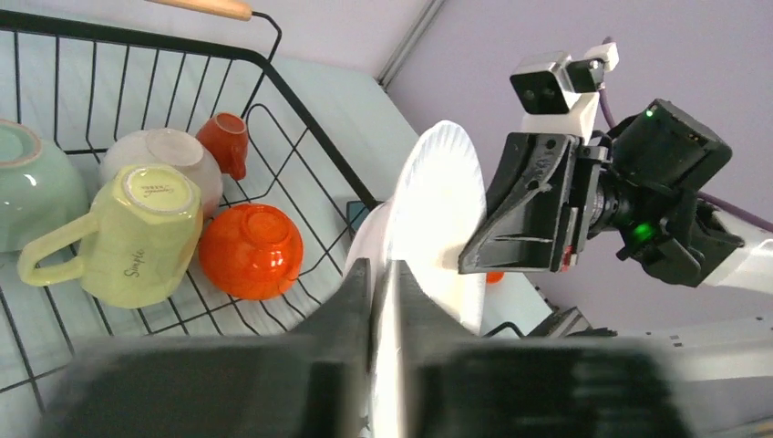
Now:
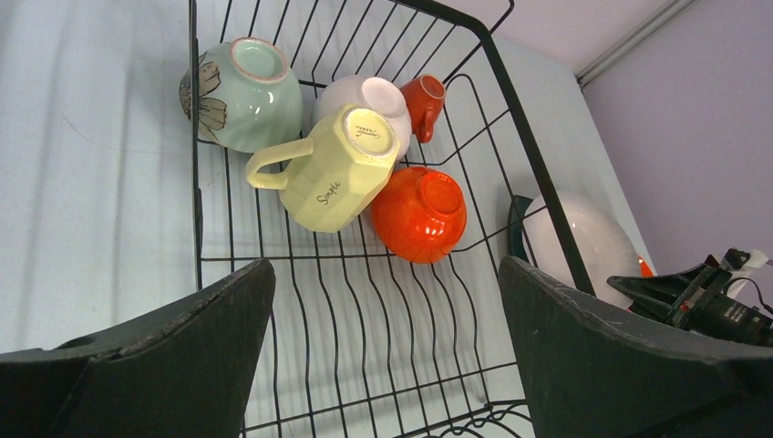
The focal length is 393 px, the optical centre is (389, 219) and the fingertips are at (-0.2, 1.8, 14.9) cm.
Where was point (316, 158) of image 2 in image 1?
[106, 231]
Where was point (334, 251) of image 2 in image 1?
[171, 320]
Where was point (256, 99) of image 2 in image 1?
[9, 188]
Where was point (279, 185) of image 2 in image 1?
[73, 273]
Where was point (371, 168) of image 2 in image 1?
[172, 225]
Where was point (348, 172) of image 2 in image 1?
[147, 236]
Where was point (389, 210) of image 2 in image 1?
[220, 257]
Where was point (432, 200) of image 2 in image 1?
[259, 234]
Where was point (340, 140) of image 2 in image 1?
[126, 206]
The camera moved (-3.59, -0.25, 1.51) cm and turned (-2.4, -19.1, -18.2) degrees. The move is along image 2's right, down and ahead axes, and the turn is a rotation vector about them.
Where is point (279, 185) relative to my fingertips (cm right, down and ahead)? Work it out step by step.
Match in image 1: (73, 273)
Lens distortion: small, but the parallax is too slight for a reliable depth
Depth by eye ≈ 35.5 cm
Right of the camera = (x − centre x) × depth / focal length = (279 − 389) × 35.5 / 393 = -9.9 cm
Down from the camera = (y − centre y) × depth / focal length = (185 − 219) × 35.5 / 393 = -3.1 cm
Offset = (right, down, depth) − fingertips = (-9.9, -3.1, 35.5) − (-0.2, 1.8, 14.9) = (-9.7, -4.9, 20.6) cm
Would the fingertips close on that exact spot? no
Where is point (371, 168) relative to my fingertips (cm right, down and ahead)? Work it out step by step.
Match in image 1: (172, 225)
Lens distortion: small
Corrected for the turn = (172, 225) rotated by (2.4, 19.1, 18.2) degrees = (329, 167)
Disparity in x = 329 − 371 = -42 px
Pixels from centre = 329 − 389 = -60 px
Depth = (focal length × move right − pixels from centre × move ahead) / disparity = (393 × (-3.59) − (-60) × 1.51) / (-42) = (-1410.87 − (-90.6)) / (-42) = -1320.27 / (-42) = 31.4 cm
Right of the camera = (x − centre x) × depth / focal length = (371 − 389) × 31.4 / 393 = -1.4 cm
Down from the camera = (y − centre y) × depth / focal length = (168 − 219) × 31.4 / 393 = -4.1 cm
Offset = (right, down, depth) − fingertips = (-1.4, -4.1, 31.4) − (-0.2, 1.8, 14.9) = (-1.2, -5.9, 16.5) cm
Would the fingertips close on that exact spot? no
